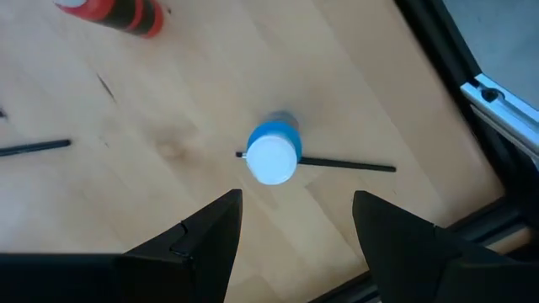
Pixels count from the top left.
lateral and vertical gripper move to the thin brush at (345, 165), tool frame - 5 centimeters right, 4 centimeters down
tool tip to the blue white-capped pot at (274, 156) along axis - 4 centimeters
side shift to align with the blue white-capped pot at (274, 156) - 1 centimeter left
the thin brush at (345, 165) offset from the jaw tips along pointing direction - 13 centimeters
